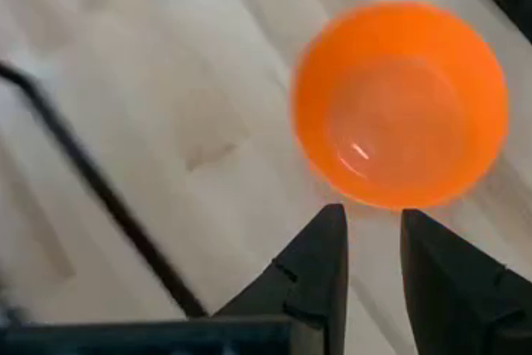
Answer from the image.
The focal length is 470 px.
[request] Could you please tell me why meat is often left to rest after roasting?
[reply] Resting lets the juices settle back through the meat, so it stays moister when carved.
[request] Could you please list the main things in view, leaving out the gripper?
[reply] There is an orange bowl and a thin black rod or cable on a light wooden surface.
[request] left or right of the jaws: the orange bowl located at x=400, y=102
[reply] right
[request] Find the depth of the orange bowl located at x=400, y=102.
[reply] 31.6 centimetres
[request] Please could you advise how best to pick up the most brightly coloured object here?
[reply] Pinch its rim gently.
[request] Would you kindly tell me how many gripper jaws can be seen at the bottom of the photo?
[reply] Two gripper jaws can be seen.
